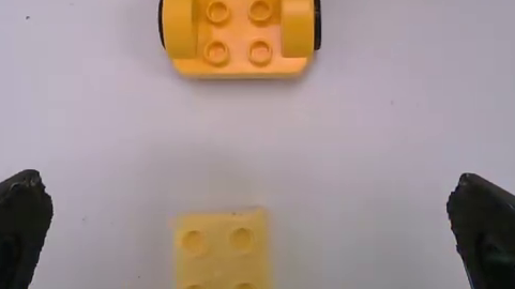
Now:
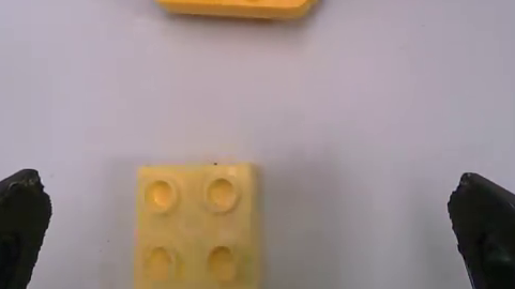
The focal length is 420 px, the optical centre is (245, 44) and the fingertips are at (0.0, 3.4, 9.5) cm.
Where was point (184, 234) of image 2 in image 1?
[214, 273]
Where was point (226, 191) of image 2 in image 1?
[245, 237]
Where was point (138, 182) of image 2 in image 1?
[174, 232]
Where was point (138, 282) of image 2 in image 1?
out of view
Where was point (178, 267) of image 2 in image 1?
out of view
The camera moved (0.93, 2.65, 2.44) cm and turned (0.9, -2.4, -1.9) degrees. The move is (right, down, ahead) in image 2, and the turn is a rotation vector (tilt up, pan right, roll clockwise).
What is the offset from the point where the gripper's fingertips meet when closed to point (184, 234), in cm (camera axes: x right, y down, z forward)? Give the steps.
Same point in image 1: (214, 273)
Lens distortion: small
With the camera's turn undone = (214, 273) rotated by (-0.9, 2.4, 1.9) degrees = (224, 280)
Disparity in y = 280 − 234 = 46 px
Pixels from centre = 280 − 44 = 236 px
Depth = (focal length × move down − pixels from centre × move ahead) ÷ disparity = (420 × 2.65 − 236 × 2.44) ÷ 46 = (1113 − 575.84) ÷ 46 = 537.16 ÷ 46 = 11.7 cm
Right of the camera = (x − centre x) × depth ÷ focal length = (184 − 245) × 11.7 ÷ 420 = -1.7 cm
Down from the camera = (y − centre y) × depth ÷ focal length = (234 − 44) × 11.7 ÷ 420 = 5.3 cm
From the fingertips = (right, down, depth) − fingertips = (-1.7, 5.3, 11.7) − (0.0, 3.4, 9.5) = (-1.7, 1.9, 2.2) cm
Between the fingers? no
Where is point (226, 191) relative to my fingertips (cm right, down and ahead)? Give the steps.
Same point in image 1: (245, 237)
Lens distortion: small
With the camera's turn undone = (245, 237) rotated by (-0.9, 2.4, 1.9) degrees = (256, 245)
Disparity in y = 245 − 191 = 54 px
Pixels from centre = 245 − 44 = 201 px
Depth = (focal length × move down − pixels from centre × move ahead) ÷ disparity = (420 × 2.65 − 201 × 2.44) ÷ 54 = (1113 − 490.44) ÷ 54 = 622.56 ÷ 54 = 11.5 cm
Right of the camera = (x − centre x) × depth ÷ focal length = (226 − 245) × 11.5 ÷ 420 = -0.5 cm
Down from the camera = (y − centre y) × depth ÷ focal length = (191 − 44) × 11.5 ÷ 420 = 4.0 cm
From the fingertips = (right, down, depth) − fingertips = (-0.5, 4.0, 11.5) − (0.0, 3.4, 9.5) = (-0.5, 0.6, 2.0) cm
Between the fingers? no
